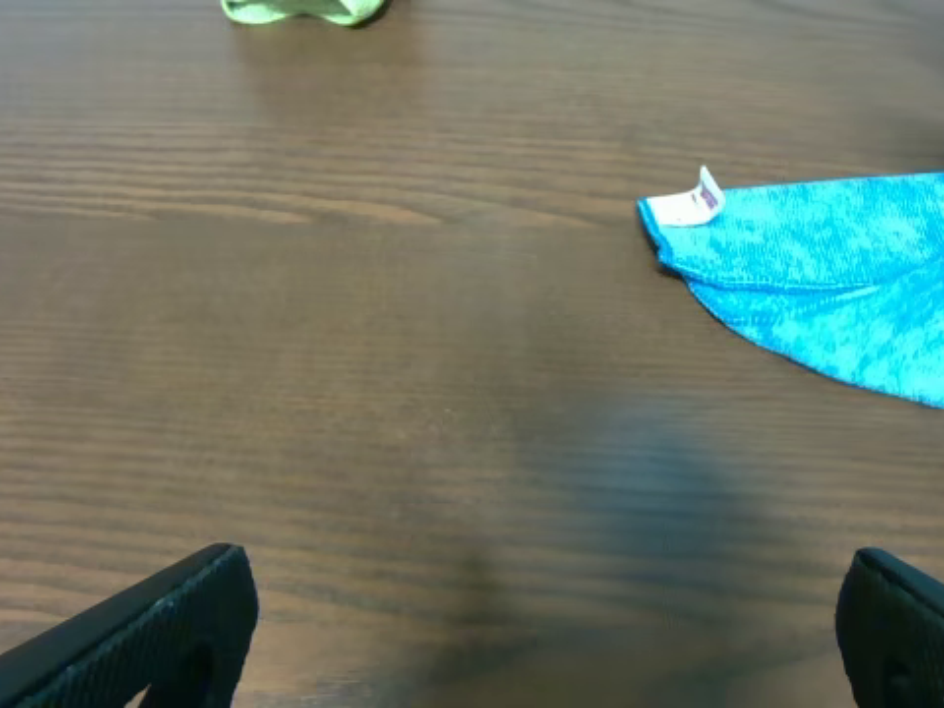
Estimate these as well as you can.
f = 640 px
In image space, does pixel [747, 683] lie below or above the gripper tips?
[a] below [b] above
[a]
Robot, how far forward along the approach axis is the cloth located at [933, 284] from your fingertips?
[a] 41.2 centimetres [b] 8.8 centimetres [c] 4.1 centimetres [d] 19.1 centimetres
[d]
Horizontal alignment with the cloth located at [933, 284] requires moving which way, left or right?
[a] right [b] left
[a]
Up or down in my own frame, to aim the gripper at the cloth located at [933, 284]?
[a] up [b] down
[b]
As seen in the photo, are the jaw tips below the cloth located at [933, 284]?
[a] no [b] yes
[b]
